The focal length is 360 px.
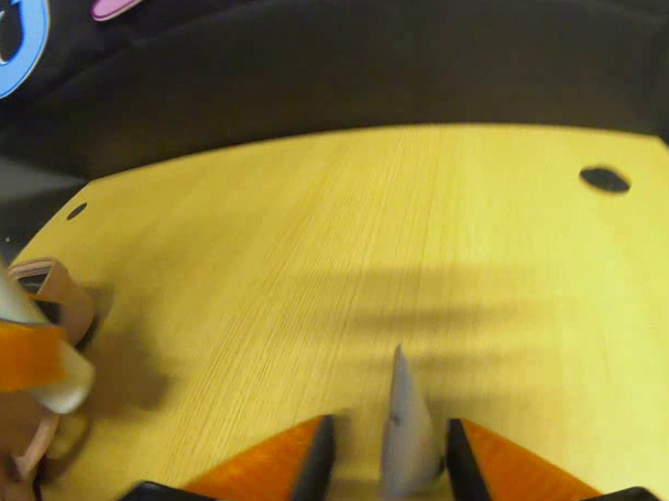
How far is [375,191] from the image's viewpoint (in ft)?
1.14

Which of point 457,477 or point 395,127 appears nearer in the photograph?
point 457,477

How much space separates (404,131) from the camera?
441mm

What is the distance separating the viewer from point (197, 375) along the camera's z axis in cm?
22.7

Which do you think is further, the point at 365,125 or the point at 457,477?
the point at 365,125

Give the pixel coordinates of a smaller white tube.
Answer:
(408, 423)

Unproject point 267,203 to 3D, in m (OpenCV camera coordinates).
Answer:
(-0.073, -0.058, 0.376)

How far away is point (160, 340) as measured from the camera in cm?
26.2

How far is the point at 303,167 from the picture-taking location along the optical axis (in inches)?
16.63

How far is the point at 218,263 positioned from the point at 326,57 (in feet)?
0.98

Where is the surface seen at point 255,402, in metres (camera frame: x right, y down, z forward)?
(-0.053, 0.107, 0.200)

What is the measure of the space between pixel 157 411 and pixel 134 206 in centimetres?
38.5

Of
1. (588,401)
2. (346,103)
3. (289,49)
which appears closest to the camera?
(588,401)

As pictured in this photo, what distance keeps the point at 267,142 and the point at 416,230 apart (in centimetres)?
33.5

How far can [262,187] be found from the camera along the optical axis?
407 millimetres

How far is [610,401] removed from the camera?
137mm

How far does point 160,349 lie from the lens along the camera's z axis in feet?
0.83

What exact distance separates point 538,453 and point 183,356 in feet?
0.83
